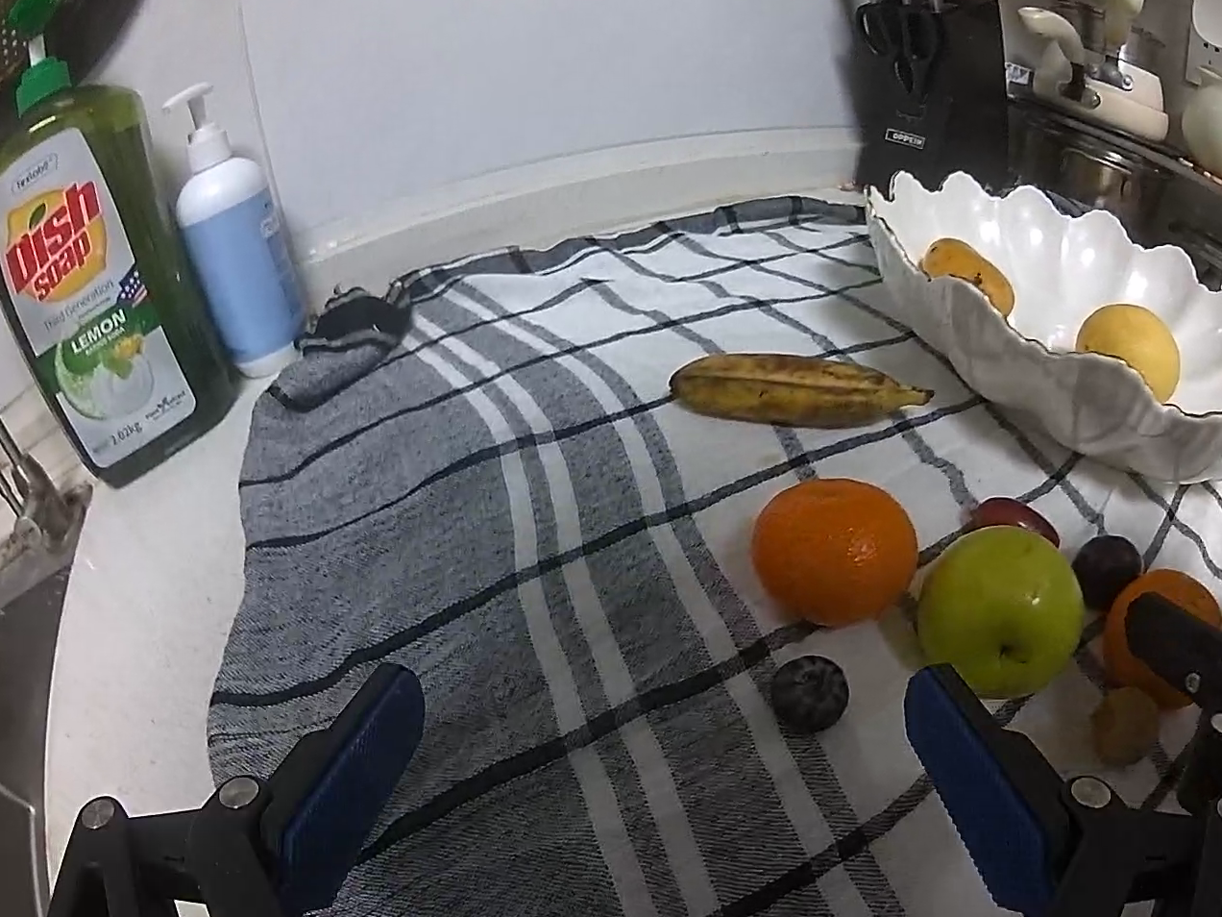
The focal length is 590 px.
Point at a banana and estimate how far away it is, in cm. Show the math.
Pixel: (801, 391)
Edges: (671, 376), (919, 405)
Size in pixels = √((919 − 671)² + (405 − 376)²) = 250 px
Real size ≈ 10.3 cm
Depth = focal length × real size ÷ size in pixels = 590 × 10.3 ÷ 250 = 24.3 cm
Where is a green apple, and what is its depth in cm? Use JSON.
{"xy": [998, 612], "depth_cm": 12.6}
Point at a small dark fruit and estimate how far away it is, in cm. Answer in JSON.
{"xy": [812, 695], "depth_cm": 14.2}
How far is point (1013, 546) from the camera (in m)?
0.135
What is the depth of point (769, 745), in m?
0.145
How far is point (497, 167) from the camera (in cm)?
36.7
